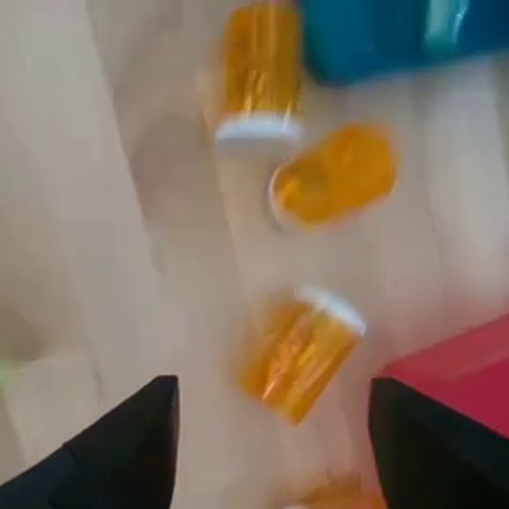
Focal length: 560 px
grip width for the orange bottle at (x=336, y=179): 0.038 m
